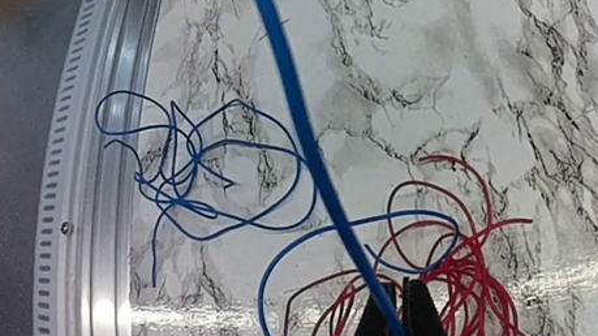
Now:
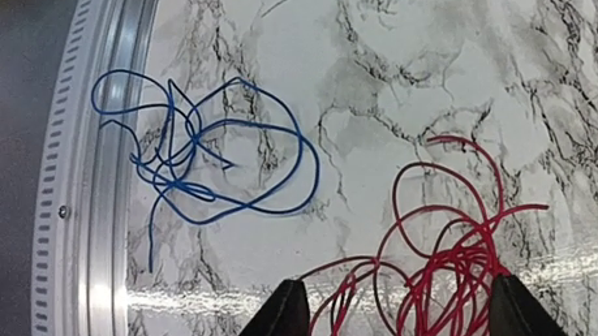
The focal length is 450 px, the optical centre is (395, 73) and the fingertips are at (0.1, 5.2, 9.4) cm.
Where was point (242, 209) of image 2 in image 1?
[243, 225]
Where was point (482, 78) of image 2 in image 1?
[471, 100]
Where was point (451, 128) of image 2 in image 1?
[441, 148]
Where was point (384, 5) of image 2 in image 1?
[377, 30]
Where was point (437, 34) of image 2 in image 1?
[427, 58]
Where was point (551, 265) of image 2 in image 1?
[537, 275]
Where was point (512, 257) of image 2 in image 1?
[501, 268]
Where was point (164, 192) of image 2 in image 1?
[167, 209]
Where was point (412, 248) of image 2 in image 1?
[406, 261]
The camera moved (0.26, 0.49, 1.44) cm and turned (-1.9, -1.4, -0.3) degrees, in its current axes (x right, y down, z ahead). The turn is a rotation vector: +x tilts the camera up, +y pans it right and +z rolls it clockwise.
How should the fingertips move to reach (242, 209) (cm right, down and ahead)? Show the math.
Same point in image 1: (243, 225)
Lens distortion: too large to triangulate
Depth by eye ~ 25.1 cm
Right of the camera ~ -9.2 cm
Down from the camera ~ 8.1 cm
From the fingertips = (right, down, depth) - fingertips = (-9.2, 8.1, 25.1) - (0.1, 5.2, 9.4) = (-9.3, 2.9, 15.7) cm
Between the fingers? no
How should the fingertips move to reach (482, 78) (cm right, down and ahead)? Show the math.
Same point in image 1: (471, 100)
Lens distortion: small
With the camera's turn undone = (471, 100) rotated by (1.9, 1.4, 0.3) degrees = (482, 86)
Shift in y = 86 - 78 = 8 px, too small to triangulate
Depth by eye ~ 25.5 cm
Right of the camera = (x - centre x) * depth / focal length = (482 - 395) * 25.5 / 450 = 4.9 cm
Down from the camera = (y - centre y) * depth / focal length = (78 - 73) * 25.5 / 450 = 0.3 cm
From the fingertips = (right, down, depth) - fingertips = (4.9, 0.3, 25.5) - (0.1, 5.2, 9.4) = (4.8, -4.9, 16.1) cm
Between the fingers? no
